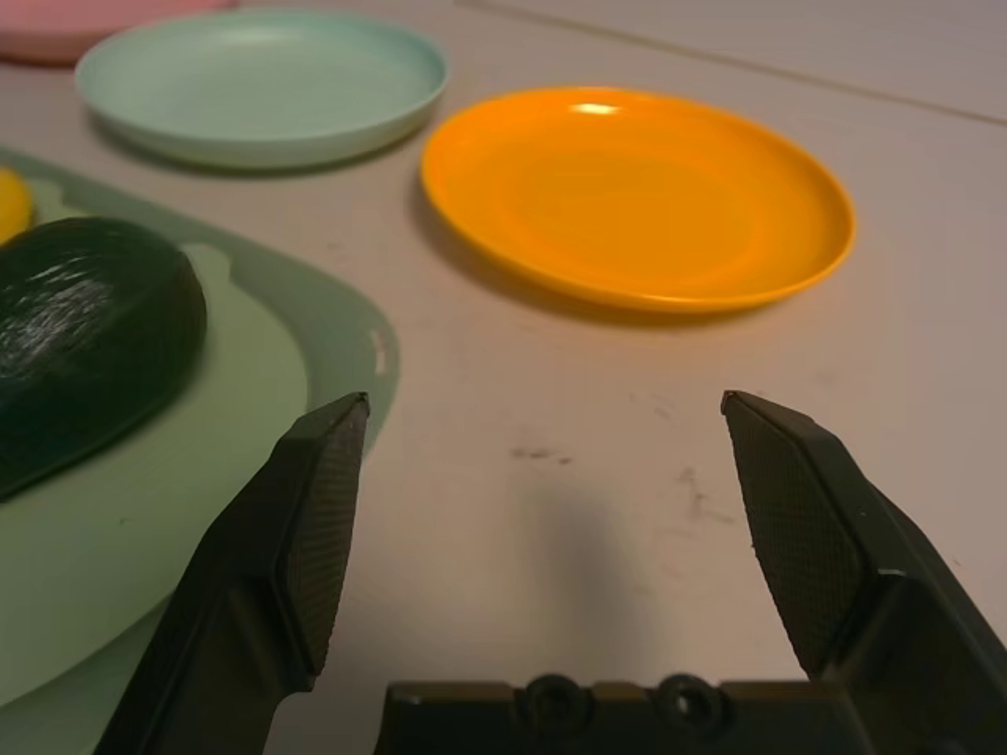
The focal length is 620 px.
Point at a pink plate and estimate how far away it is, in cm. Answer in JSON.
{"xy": [43, 32], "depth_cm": 38.4}
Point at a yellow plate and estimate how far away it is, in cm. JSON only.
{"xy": [623, 197], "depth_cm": 31.0}
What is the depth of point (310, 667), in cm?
8.8
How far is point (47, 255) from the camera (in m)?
0.181
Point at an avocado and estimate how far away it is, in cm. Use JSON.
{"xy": [103, 305], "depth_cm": 18.0}
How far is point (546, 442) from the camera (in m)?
0.218
